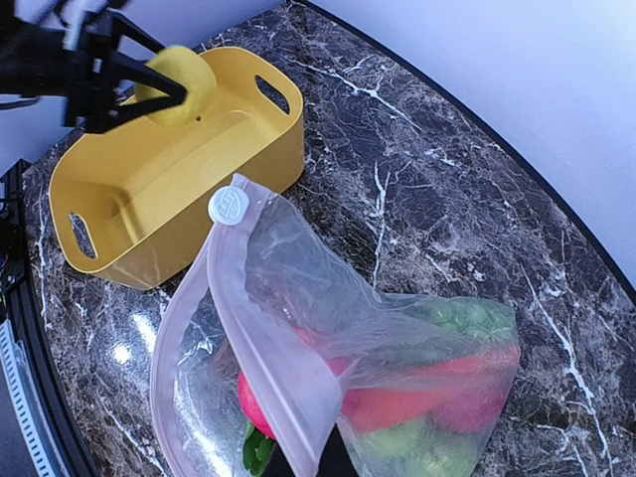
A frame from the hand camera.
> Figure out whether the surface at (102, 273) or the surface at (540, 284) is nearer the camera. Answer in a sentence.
In this photo, of the surface at (540, 284) and the surface at (102, 273), the one closer to the camera is the surface at (102, 273).
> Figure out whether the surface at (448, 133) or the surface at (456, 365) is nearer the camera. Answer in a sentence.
In this photo, of the surface at (456, 365) and the surface at (448, 133), the one closer to the camera is the surface at (456, 365).
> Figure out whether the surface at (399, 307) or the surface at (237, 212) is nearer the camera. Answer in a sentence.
In this photo, of the surface at (237, 212) and the surface at (399, 307), the one closer to the camera is the surface at (237, 212).
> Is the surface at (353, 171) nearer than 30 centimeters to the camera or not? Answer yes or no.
No.
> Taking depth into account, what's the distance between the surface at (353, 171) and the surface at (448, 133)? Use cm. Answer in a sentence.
The direct distance between the surface at (353, 171) and the surface at (448, 133) works out to 15.4 centimeters.
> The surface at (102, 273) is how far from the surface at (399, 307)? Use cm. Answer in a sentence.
Between the surface at (399, 307) and the surface at (102, 273), the distance is 31.2 centimeters.
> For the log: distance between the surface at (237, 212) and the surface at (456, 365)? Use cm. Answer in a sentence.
The vector from the surface at (237, 212) to the surface at (456, 365) has a length of 29.0 centimeters.
